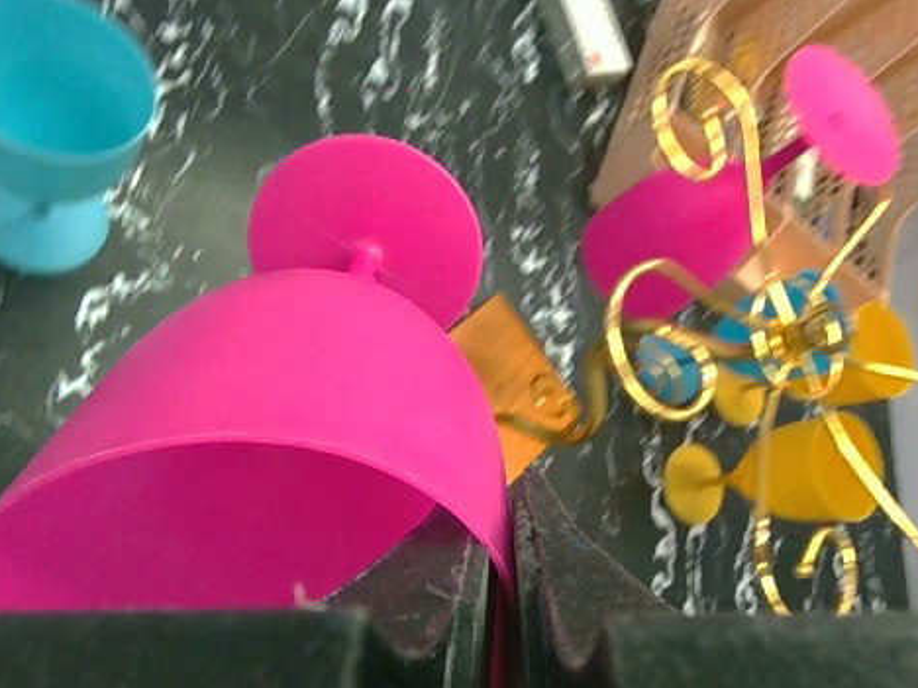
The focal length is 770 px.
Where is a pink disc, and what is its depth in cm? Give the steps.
Location: (344, 198)
Endpoints: (262, 187), (480, 251)
Size in the image = √((480 − 262)² + (251 − 187)²) = 227 px
True size ≈ 6.9 cm
Depth = focal length × true size ÷ size in the image = 770 × 6.9 ÷ 227 = 23.4 cm
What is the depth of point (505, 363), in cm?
60.8
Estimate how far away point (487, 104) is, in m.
0.678
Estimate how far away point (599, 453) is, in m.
0.667
